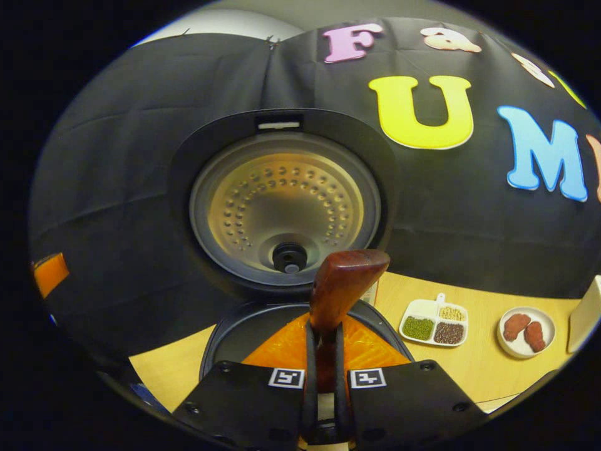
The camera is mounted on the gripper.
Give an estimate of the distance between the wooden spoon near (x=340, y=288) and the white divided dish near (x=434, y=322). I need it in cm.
43.5
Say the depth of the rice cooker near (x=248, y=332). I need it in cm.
18.5
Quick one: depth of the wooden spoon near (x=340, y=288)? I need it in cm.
8.3
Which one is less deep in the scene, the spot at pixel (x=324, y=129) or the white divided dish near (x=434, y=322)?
spot at pixel (x=324, y=129)
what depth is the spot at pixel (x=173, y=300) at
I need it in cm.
62.7
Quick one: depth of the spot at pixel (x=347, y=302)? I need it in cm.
8.8
